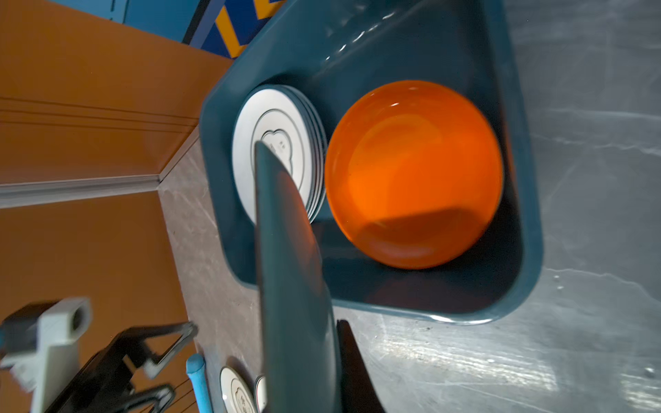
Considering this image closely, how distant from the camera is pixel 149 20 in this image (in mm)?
286

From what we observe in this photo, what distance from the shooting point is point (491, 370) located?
0.659ft

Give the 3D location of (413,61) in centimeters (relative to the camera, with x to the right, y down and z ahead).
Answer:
(7.9, -11.2, 20.2)

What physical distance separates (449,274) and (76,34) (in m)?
0.472

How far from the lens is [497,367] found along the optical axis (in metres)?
0.197

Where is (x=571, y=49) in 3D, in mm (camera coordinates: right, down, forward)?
(157, -88, 146)

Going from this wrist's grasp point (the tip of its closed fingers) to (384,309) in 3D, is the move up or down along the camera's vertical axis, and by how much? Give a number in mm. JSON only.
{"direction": "down", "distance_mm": 27}

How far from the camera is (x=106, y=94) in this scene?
1.256ft

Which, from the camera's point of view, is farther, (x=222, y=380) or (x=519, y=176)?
(x=222, y=380)

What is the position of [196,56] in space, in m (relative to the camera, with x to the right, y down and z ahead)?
(-0.197, -0.209, 0.362)

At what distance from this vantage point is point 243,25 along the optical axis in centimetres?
33.0

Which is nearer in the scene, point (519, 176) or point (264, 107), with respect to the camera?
point (519, 176)

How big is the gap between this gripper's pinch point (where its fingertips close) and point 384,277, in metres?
0.138

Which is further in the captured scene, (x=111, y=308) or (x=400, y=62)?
(x=111, y=308)

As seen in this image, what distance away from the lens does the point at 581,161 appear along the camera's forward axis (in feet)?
0.493

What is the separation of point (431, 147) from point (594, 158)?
94 mm

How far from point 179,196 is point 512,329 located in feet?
2.361

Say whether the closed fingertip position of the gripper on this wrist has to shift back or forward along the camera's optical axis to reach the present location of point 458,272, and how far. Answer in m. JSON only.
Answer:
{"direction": "forward", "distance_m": 0.087}

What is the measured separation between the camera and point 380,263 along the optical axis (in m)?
0.245

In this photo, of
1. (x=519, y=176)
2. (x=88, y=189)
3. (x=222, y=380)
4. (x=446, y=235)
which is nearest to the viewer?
(x=519, y=176)

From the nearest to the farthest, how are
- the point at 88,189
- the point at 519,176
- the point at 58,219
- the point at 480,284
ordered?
the point at 519,176, the point at 480,284, the point at 58,219, the point at 88,189

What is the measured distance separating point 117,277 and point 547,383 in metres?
0.922

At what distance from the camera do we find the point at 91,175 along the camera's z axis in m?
0.654

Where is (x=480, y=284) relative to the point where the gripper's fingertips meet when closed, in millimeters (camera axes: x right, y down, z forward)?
(107, 3, 61)

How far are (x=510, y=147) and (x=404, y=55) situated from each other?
0.435 ft

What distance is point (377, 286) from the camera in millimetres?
205

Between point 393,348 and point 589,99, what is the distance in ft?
0.856
